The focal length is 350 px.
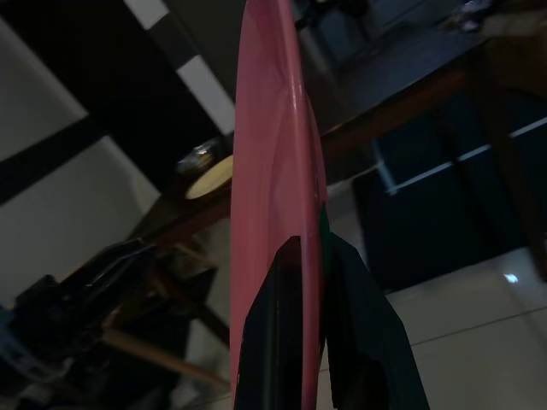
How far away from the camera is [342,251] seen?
0.088m

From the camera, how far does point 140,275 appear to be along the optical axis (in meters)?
0.293

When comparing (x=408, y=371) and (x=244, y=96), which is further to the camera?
(x=244, y=96)

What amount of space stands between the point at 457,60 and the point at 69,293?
27.76 inches

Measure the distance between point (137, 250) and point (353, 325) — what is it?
26.3cm

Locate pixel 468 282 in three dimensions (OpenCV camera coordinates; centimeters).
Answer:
(53.6, 22.5, 94.5)

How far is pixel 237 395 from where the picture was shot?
6.4 cm

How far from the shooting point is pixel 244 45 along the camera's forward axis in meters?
0.175

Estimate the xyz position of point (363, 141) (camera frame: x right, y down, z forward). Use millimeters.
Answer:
(186, -122, 713)

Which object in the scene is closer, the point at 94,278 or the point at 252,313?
the point at 252,313

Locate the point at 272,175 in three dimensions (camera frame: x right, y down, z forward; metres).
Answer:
(-0.001, -0.012, 0.167)

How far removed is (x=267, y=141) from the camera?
0.553 feet

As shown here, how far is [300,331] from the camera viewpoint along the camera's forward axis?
0.222 feet

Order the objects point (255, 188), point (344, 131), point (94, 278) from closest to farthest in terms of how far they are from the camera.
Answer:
point (255, 188), point (94, 278), point (344, 131)

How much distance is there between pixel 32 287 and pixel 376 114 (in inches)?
24.23

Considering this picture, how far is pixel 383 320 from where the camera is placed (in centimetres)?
7.1

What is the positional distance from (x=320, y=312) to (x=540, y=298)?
101.0cm

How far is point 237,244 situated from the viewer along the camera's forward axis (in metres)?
0.218

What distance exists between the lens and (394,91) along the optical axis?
0.685 meters

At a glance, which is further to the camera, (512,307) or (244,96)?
(512,307)

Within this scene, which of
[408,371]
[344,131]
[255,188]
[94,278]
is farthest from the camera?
[344,131]

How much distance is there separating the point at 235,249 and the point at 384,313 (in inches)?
6.07

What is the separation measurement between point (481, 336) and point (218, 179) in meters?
0.764
